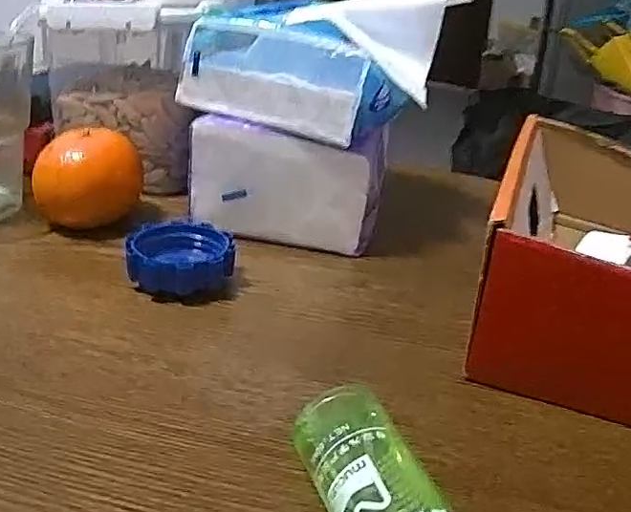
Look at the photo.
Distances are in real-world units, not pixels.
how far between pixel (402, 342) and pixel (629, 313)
Around 0.105 m
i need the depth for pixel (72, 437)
Around 0.241 m
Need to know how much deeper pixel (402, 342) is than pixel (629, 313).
Around 0.064 m
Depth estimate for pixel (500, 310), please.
Around 0.277 m
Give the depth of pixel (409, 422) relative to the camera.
Around 0.267 m
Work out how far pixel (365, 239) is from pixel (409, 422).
Around 0.151 m
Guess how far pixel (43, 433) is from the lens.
Around 0.241 m
